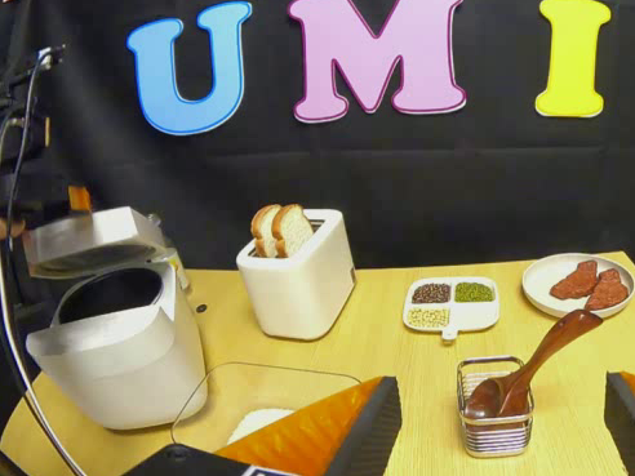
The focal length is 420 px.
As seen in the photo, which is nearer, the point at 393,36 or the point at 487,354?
the point at 487,354

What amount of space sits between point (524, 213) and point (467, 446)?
2.098ft

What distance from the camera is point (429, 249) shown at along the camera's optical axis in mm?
918

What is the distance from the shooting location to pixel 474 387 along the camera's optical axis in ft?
1.343

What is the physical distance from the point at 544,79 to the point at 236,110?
67.3cm

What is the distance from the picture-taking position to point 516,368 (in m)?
0.405

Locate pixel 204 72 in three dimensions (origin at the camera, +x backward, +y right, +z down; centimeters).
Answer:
(-85.5, -29.2, -39.4)

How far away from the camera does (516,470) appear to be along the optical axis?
13.77 inches

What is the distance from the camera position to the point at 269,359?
0.649 metres

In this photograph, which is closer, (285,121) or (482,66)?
(482,66)

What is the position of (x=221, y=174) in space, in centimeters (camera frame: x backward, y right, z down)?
(-95.0, -23.5, -15.5)

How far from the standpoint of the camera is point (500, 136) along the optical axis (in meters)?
0.775

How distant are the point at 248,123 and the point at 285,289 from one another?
17.98 inches

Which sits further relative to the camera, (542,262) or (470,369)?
(542,262)

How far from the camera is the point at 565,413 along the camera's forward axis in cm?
39.3

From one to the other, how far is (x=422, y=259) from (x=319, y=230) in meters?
0.338

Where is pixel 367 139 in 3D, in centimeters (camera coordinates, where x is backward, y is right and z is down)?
(-84.4, 9.8, -23.0)

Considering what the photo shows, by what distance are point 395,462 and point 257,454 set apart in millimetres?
393

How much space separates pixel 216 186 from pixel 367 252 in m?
0.399

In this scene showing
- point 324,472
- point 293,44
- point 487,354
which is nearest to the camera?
point 324,472

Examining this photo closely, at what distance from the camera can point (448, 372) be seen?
0.530 meters

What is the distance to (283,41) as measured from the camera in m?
0.796

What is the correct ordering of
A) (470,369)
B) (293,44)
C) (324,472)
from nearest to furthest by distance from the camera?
(324,472)
(470,369)
(293,44)
